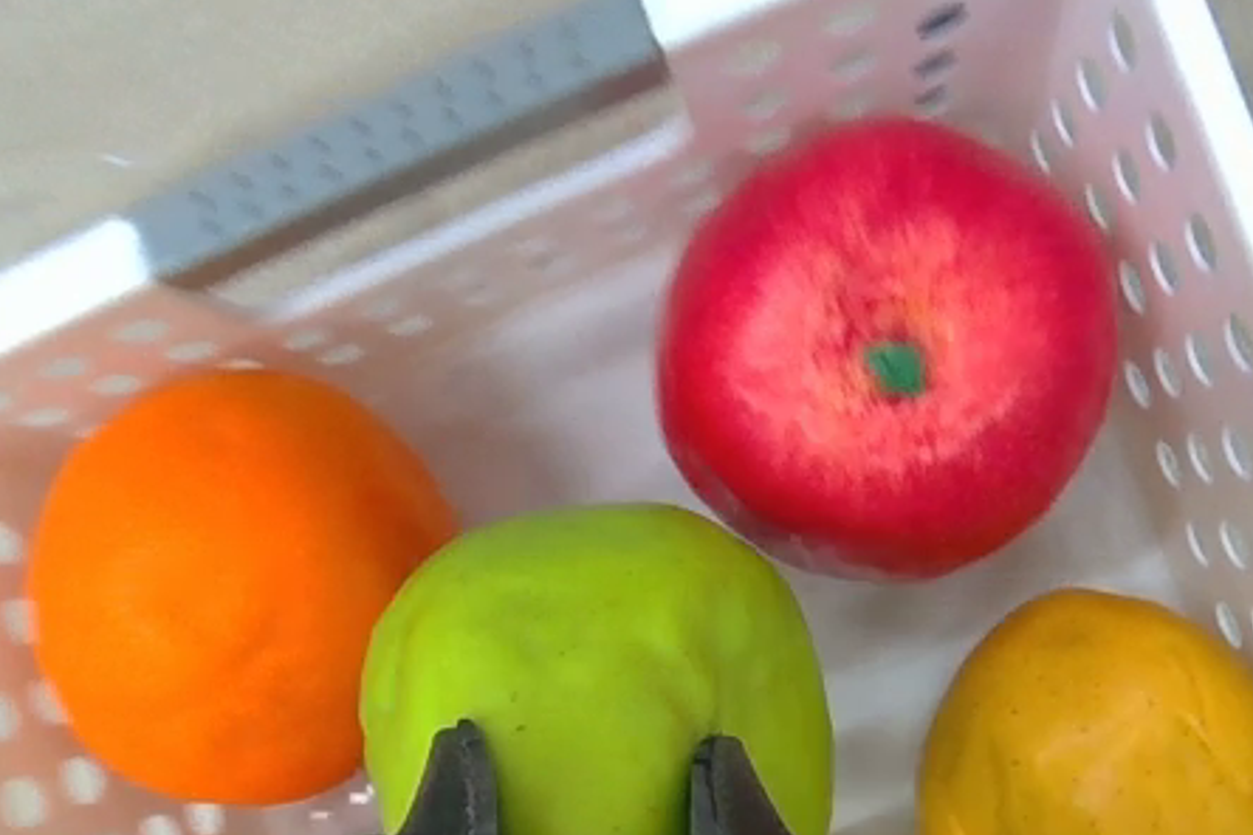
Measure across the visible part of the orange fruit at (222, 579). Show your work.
Physical size ≈ 7.1 cm
Edge pixels: (140, 782), (305, 380)
Apparent size = √((305 - 140)² + (782 - 380)²) = 435 px
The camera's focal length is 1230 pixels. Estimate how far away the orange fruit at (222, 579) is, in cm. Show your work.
Distance = focal length · physical size / apparent size = 1230 · 7.1 / 435 = 20.1 cm
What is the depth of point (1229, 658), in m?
0.193
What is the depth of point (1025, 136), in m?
0.222
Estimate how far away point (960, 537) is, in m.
0.180
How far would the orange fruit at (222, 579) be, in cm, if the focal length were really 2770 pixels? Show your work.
Distance = focal length · physical size / apparent size = 2770 · 7.1 / 435 = 45.2 cm
